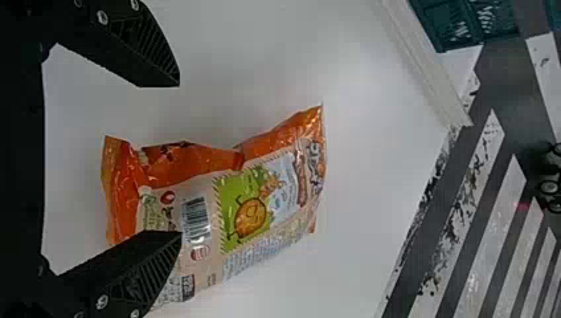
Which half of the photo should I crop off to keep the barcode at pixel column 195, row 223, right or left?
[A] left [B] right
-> [B]
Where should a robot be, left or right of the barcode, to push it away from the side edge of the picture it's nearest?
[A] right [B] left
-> [B]
